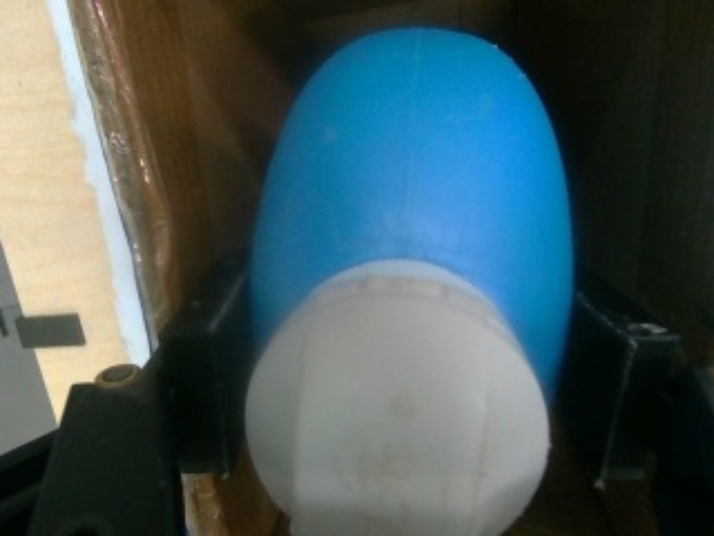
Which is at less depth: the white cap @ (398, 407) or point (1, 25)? The white cap @ (398, 407).
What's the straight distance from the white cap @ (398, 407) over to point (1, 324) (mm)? 378 mm.
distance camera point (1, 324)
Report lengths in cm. 33.5 cm.
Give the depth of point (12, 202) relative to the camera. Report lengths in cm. 28.4 cm.
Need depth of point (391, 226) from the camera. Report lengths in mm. 74 mm.
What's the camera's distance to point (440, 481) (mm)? 58 mm.
